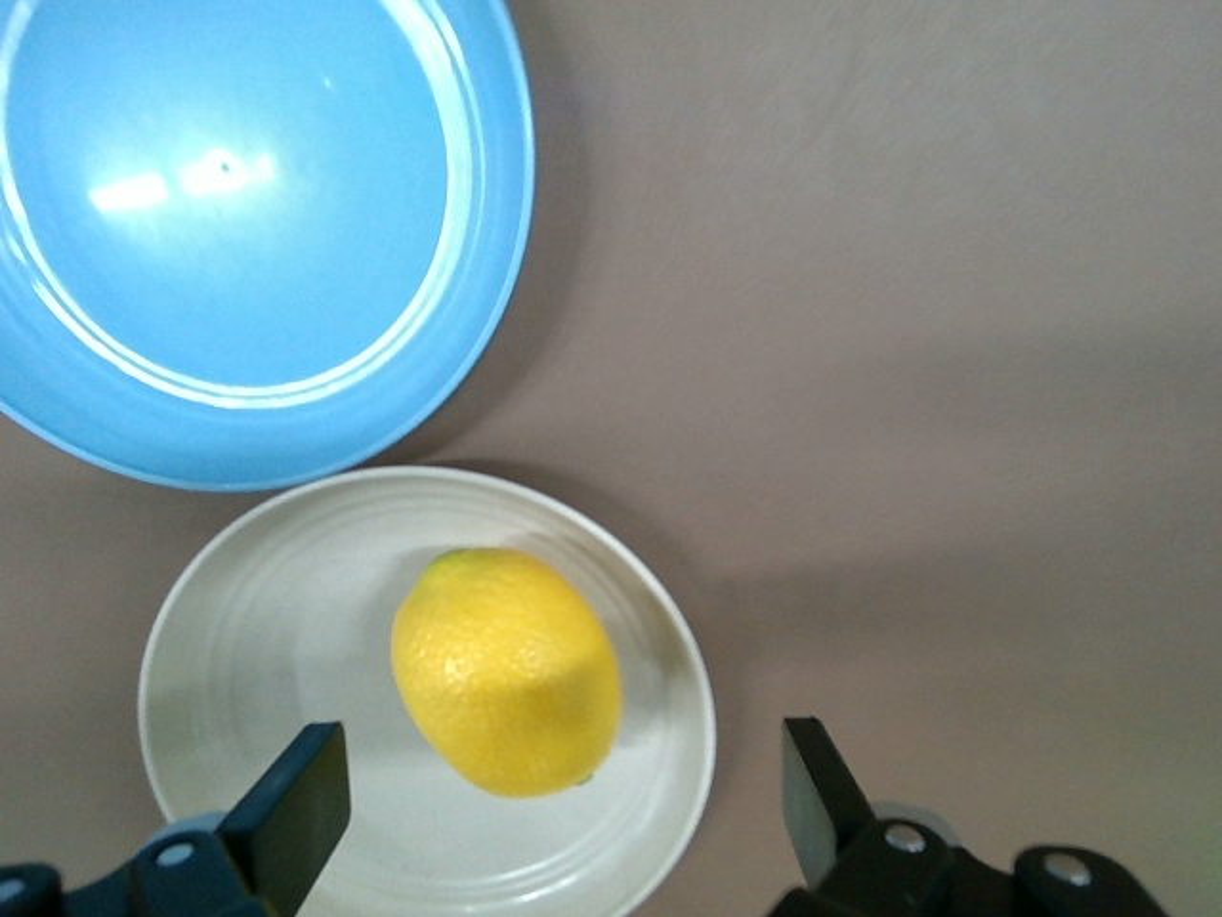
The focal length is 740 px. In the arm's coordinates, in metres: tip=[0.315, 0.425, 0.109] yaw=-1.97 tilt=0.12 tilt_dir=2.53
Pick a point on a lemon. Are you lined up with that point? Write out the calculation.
Lemon: at (503, 654)
Where the gripper would land: (585, 592)
Error right in the picture: about -0.023 m
Error up in the picture: about -0.008 m
Picture right, in the arm's axes = (cos(yaw), sin(yaw)) = (cos(-1.97), sin(-1.97)) = (-0.389, -0.921)
Picture up, in the arm's axes = (-sin(yaw), cos(yaw)) = (0.921, -0.389)
Move = error right * picture right + error up * picture up = -0.023 * (-0.389, -0.921) + (-0.008) * (0.921, -0.389) = (0.002, 0.024) m
Target = tip + move = (0.315, 0.425) + (0.002, 0.024) = (0.317, 0.449) m
Distance to move = sqrt(0.002^2 + 0.024^2) = 0.024 m
Lined up (within 0.02 m)? 0.024 >= 0.02, so no
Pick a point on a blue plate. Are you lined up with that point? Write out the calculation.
Blue plate: at (264, 209)
Where the gripper would land: (585, 592)
Error right in the picture: about -0.098 m
Error up in the picture: about 0.120 m
Picture right, in the arm's axes = (cos(yaw), sin(yaw)) = (cos(-1.97), sin(-1.97)) = (-0.389, -0.921)
Picture up, in the arm's axes = (-sin(yaw), cos(yaw)) = (0.921, -0.389)
Move = error right * picture right + error up * picture up = -0.098 * (-0.389, -0.921) + 0.120 * (0.921, -0.389) = (0.149, 0.044) m
Target = tip + move = (0.315, 0.425) + (0.149, 0.044) = (0.464, 0.469) m
Distance to move = sqrt(0.149^2 + 0.044^2) = 0.155 m
Lined up (within 0.02 m)? 0.155 >= 0.02, so no
